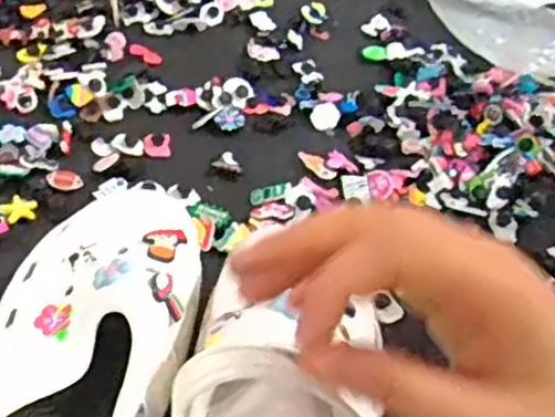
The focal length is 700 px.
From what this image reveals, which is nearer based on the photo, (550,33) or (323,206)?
(323,206)

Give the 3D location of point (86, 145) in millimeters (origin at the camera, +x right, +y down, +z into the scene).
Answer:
(-156, -50, 564)

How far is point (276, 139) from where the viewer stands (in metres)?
0.587

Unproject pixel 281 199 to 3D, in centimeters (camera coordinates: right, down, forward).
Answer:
(0.2, -0.6, 53.3)

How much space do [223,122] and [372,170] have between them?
0.129 meters

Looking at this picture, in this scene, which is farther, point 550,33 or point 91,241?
point 550,33

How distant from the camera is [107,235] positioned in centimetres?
40.4

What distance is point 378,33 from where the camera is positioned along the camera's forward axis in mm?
721

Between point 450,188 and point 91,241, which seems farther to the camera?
point 450,188

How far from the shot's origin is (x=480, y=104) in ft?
2.068

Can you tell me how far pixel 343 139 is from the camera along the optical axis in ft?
1.980

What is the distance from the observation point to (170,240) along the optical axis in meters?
0.395

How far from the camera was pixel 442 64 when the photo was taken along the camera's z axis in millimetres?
681

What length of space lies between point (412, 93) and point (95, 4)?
0.312 metres

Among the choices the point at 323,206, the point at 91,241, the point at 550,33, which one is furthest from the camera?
the point at 550,33

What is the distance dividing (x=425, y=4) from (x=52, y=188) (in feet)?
1.470

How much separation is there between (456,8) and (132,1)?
0.323m

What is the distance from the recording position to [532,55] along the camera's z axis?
0.657 meters

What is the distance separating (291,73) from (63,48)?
20.8 cm

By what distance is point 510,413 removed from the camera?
0.725 feet

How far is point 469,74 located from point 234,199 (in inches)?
10.63

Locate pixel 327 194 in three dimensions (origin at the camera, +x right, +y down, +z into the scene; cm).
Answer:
(3.7, -1.0, 54.6)

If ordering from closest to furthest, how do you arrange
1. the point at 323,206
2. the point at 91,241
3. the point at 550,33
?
the point at 91,241
the point at 323,206
the point at 550,33
